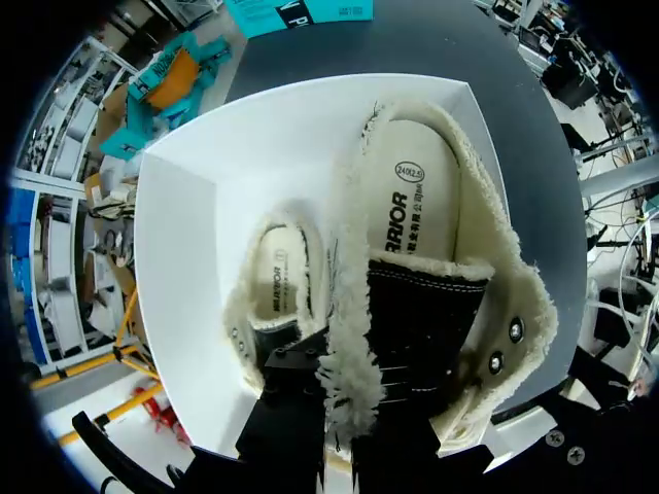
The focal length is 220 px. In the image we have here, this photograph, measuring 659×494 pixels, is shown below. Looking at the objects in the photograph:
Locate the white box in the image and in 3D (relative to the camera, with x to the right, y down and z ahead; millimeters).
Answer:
[197,258], at (-175, 7, 235)

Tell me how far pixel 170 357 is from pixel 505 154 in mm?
527

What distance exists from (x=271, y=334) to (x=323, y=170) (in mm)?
203

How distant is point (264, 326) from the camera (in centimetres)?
19.2

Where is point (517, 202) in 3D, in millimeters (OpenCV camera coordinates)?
(284, -80, 245)

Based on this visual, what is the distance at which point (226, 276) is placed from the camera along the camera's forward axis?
275 mm

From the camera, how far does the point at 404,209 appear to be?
0.396 ft

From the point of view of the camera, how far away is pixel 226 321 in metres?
0.181

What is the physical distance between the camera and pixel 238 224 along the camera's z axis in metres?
0.274

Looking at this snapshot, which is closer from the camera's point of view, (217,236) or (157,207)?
(157,207)

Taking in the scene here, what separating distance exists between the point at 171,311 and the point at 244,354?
0.092 m

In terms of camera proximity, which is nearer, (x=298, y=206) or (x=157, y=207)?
(x=157, y=207)

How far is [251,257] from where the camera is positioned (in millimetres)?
238

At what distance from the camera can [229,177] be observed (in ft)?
0.848

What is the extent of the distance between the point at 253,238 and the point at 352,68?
12.63 inches

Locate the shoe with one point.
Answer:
(432, 268)

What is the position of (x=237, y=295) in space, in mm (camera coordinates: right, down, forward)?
(-100, 44, 203)

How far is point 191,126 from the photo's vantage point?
5.16 inches

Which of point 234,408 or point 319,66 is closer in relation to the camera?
point 234,408
